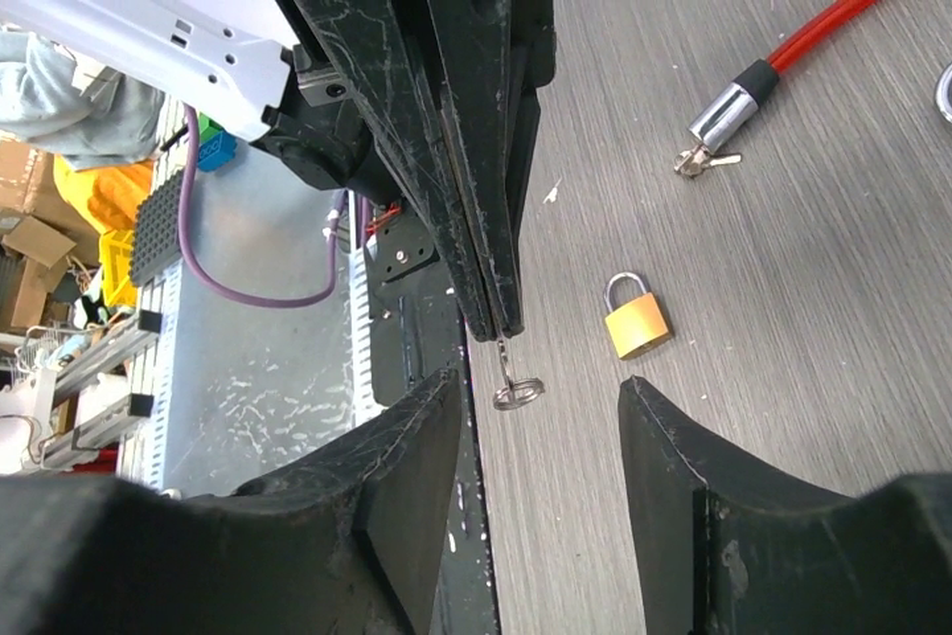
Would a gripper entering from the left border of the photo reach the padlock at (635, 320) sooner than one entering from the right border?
no
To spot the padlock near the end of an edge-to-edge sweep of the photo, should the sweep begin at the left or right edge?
left
